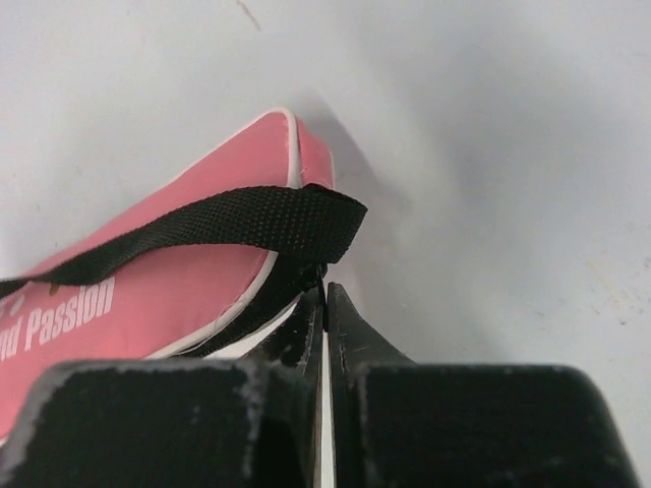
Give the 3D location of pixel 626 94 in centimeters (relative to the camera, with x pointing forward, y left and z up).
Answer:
(13.3, -10.2, 5.0)

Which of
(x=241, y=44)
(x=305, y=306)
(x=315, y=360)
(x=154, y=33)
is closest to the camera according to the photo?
(x=315, y=360)

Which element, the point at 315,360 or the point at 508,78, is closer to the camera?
the point at 315,360

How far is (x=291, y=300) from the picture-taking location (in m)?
0.16

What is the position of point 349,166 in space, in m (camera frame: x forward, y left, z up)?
(0.201, -0.011, 0.038)

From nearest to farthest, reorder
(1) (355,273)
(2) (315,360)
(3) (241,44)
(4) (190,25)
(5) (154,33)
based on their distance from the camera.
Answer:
1. (2) (315,360)
2. (1) (355,273)
3. (3) (241,44)
4. (4) (190,25)
5. (5) (154,33)

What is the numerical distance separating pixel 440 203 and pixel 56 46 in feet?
1.30

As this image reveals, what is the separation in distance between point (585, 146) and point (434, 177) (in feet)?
0.19

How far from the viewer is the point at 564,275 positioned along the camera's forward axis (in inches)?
5.95

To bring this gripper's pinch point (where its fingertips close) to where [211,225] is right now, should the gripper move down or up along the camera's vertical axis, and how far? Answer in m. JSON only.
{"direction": "up", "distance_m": 0.023}

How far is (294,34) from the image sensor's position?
0.21m

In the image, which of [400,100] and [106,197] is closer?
[400,100]

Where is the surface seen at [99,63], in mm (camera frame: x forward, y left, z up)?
(329, 190, 148)

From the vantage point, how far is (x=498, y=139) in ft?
0.52

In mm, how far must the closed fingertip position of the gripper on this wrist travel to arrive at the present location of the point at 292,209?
31

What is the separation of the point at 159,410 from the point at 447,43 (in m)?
0.18

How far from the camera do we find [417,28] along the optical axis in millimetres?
173

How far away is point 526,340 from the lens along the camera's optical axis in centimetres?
16.2

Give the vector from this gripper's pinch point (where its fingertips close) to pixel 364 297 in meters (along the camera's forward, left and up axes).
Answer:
(0.056, -0.020, -0.012)

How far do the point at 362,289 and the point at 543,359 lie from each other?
0.09 meters

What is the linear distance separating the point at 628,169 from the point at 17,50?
54.8 cm

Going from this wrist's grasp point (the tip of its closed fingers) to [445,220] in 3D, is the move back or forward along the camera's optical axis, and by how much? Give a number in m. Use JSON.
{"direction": "forward", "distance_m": 0.026}

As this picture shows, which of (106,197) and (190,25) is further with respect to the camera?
(106,197)

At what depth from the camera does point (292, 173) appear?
0.16 meters

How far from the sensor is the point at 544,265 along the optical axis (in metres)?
0.15

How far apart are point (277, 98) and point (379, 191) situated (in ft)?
0.27

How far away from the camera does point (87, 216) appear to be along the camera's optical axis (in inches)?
14.62
